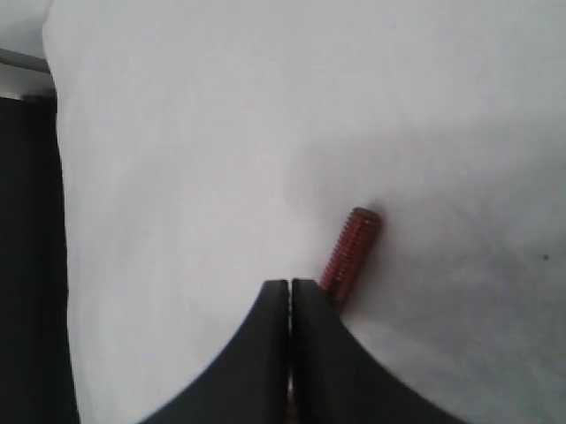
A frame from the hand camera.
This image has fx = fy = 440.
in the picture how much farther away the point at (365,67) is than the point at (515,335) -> about 4.0 cm
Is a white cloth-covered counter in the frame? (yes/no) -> yes
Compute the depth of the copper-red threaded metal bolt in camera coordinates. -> about 12.8 cm
